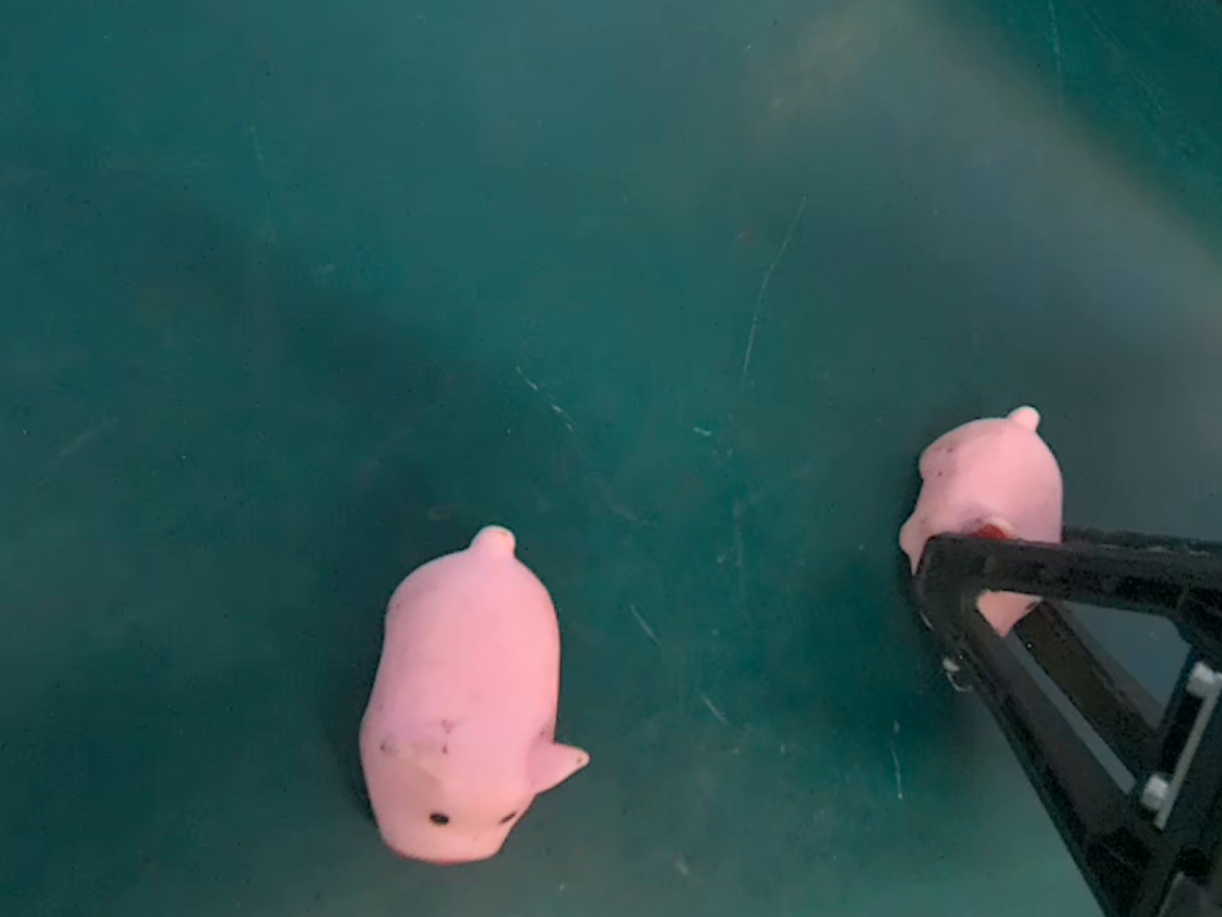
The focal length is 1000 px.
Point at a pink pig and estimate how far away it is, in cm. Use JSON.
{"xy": [468, 756], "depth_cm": 15.2}
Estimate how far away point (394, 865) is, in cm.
16.6
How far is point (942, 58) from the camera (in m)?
0.280
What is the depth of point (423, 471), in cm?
18.3
